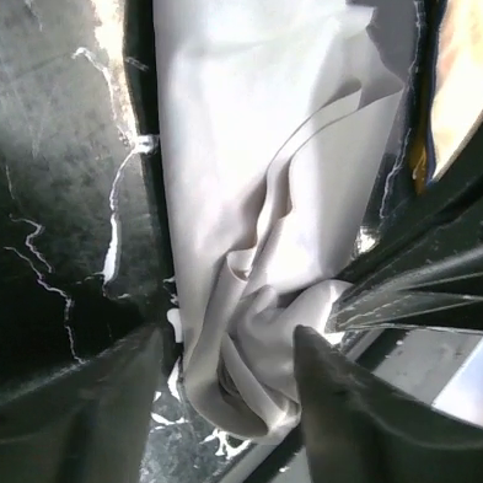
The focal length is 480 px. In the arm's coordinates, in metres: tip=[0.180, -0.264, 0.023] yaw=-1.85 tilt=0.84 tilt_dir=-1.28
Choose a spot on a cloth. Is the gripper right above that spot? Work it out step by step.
Cloth: pixel (280, 95)
Going straight down, the gripper lands at: (207, 325)
Offset right in the image ≈ 0.039 m
Offset up in the image ≈ 0.066 m
Image right, in the arm's axes = (cos(yaw), sin(yaw)) = (cos(-1.85), sin(-1.85)) = (-0.276, -0.961)
Image up, in the arm's axes = (-sin(yaw), cos(yaw)) = (0.961, -0.276)
Move = offset right · image right + offset up · image up = 0.039 · (-0.276, -0.961) + 0.066 · (0.961, -0.276) = (0.053, -0.056) m
Goal = tip + move = (0.180, -0.264) + (0.053, -0.056) = (0.233, -0.320) m
Distance to move = √(0.053² + (-0.056)²) = 0.077 m
Lined up (within 0.02 m)? 0.077 ≥ 0.02, so no
